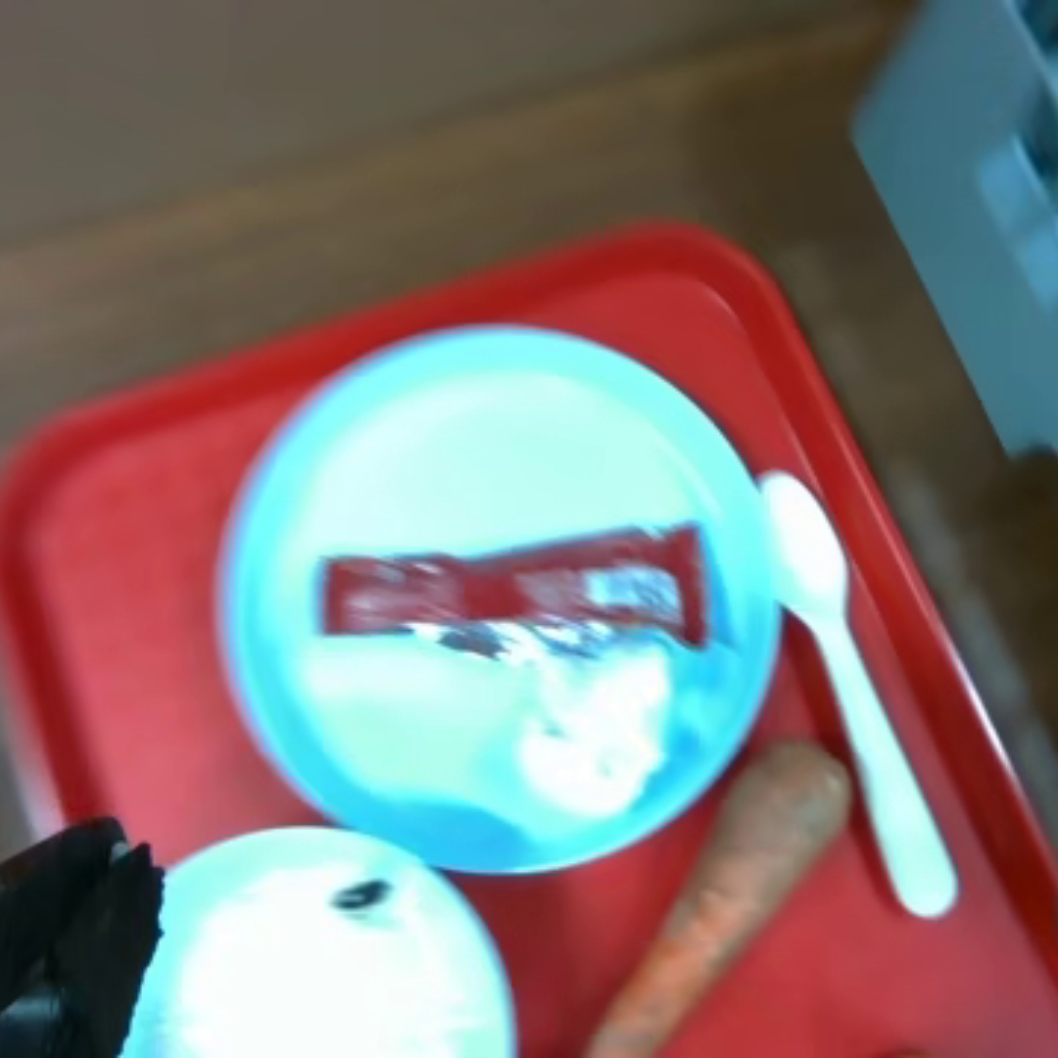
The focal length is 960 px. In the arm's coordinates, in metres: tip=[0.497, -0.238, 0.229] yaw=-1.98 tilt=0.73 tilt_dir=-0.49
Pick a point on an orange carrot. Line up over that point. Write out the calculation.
Orange carrot: pixel (786, 806)
Going straight down, the gripper lands at: (548, 819)
Offset right in the image ~ 0.073 m
Offset up in the image ~ 0.005 m
Image right, in the arm's axes = (cos(yaw), sin(yaw)) = (cos(-1.98), sin(-1.98)) = (-0.398, -0.917)
Image up, in the arm's axes = (-sin(yaw), cos(yaw)) = (0.917, -0.398)
Move = offset right * image right + offset up * image up = 0.073 * (-0.398, -0.917) + 0.005 * (0.917, -0.398) = (-0.024, -0.069) m
New position = tip + move = (0.497, -0.238) + (-0.024, -0.069) = (0.473, -0.307) m
Length of the move = sqrt((-0.024)**2 + (-0.069)**2) = 0.073 m
Lined up before the move (within 0.02 m)? 0.073 >= 0.02, so no
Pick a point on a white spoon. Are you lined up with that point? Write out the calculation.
White spoon: pixel (812, 559)
Going straight down, the gripper lands at: (548, 819)
Offset right in the image ~ 0.091 m
Offset up in the image ~ 0.091 m
Image right, in the arm's axes = (cos(yaw), sin(yaw)) = (cos(-1.98), sin(-1.98)) = (-0.398, -0.917)
Image up, in the arm's axes = (-sin(yaw), cos(yaw)) = (0.917, -0.398)
Move = offset right * image right + offset up * image up = 0.091 * (-0.398, -0.917) + 0.091 * (0.917, -0.398) = (0.047, -0.120) m
New position = tip + move = (0.497, -0.238) + (0.047, -0.120) = (0.544, -0.358) m
Length of the move = sqrt(0.047**2 + (-0.120)**2) = 0.129 m
Lined up (within 0.02 m)? 0.129 >= 0.02, so no
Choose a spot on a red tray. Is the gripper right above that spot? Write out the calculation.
Red tray: pixel (862, 983)
Going straight down, the gripper lands at: (548, 819)
Offset right in the image ~ 0.106 m
Offset up in the image ~ -0.052 m
Image right, in the arm's axes = (cos(yaw), sin(yaw)) = (cos(-1.98), sin(-1.98)) = (-0.398, -0.917)
Image up, in the arm's axes = (-sin(yaw), cos(yaw)) = (0.917, -0.398)
Move = offset right * image right + offset up * image up = 0.106 * (-0.398, -0.917) + (-0.052) * (0.917, -0.398) = (-0.090, -0.077) m
New position = tip + move = (0.497, -0.238) + (-0.090, -0.077) = (0.407, -0.315) m
Length of the move = sqrt((-0.090)**2 + (-0.077)**2) = 0.118 m
Lined up (within 0.02 m)? 0.118 >= 0.02, so no
